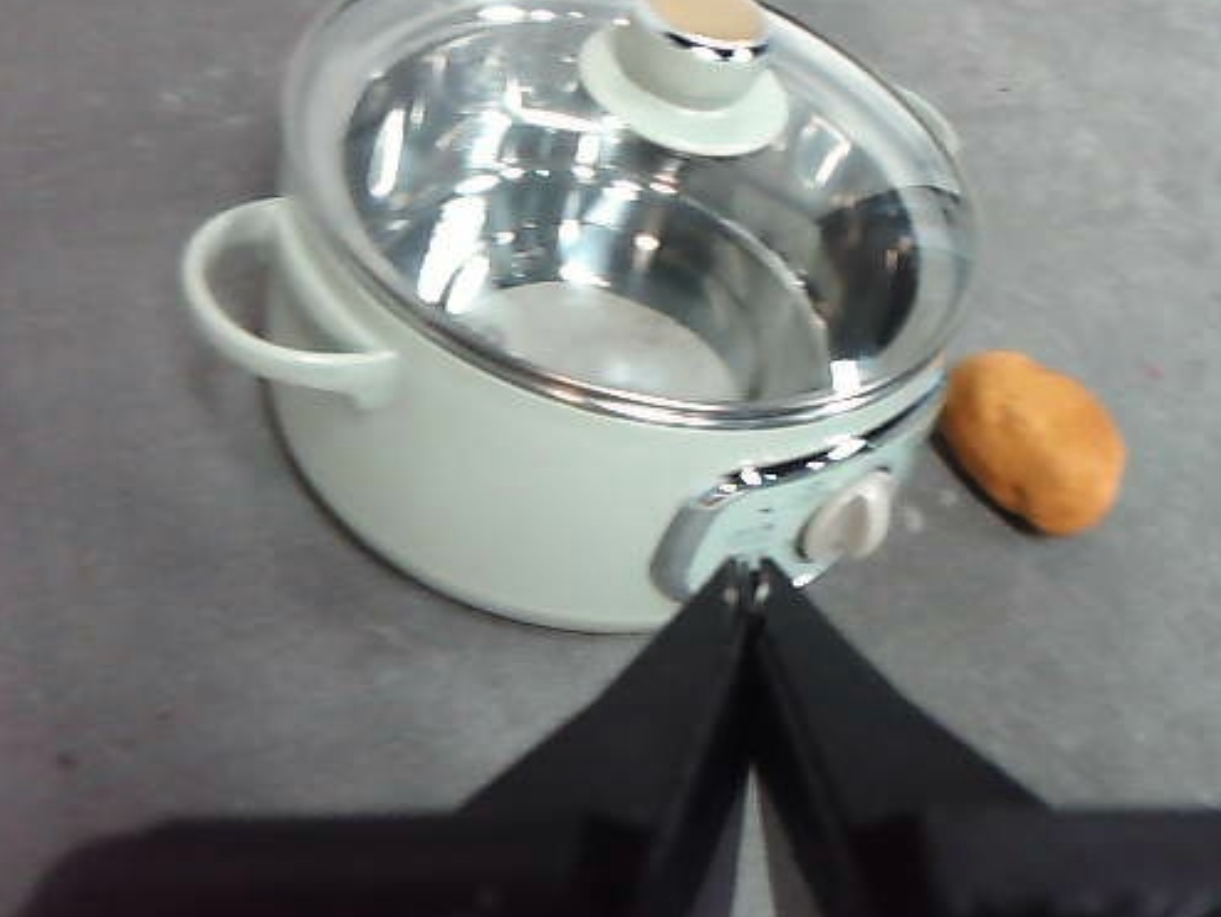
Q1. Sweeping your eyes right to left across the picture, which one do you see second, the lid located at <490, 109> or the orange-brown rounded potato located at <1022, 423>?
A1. the lid

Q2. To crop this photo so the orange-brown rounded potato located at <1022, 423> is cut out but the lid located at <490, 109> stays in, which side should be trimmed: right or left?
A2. right

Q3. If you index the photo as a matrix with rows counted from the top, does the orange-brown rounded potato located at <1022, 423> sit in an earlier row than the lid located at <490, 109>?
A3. no

